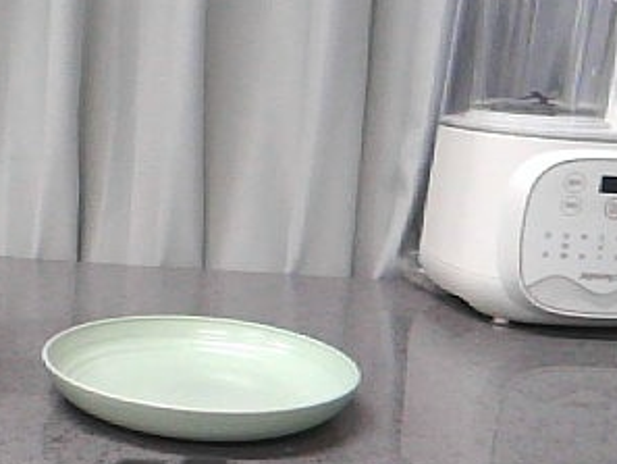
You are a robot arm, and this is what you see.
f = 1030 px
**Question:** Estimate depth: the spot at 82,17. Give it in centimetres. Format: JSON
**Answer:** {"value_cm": 98.5}

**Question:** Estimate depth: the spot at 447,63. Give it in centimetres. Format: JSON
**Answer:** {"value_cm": 105.1}

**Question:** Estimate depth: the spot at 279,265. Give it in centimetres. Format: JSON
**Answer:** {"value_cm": 107.2}

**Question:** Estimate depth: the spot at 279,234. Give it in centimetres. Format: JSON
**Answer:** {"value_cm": 107.1}

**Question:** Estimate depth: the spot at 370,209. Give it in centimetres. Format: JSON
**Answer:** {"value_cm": 107.8}

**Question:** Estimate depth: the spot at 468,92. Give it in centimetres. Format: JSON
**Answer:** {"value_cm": 104.6}

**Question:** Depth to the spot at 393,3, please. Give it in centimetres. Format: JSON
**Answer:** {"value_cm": 103.9}

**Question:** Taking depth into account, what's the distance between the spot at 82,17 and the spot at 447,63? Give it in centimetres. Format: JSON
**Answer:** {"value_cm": 36.1}

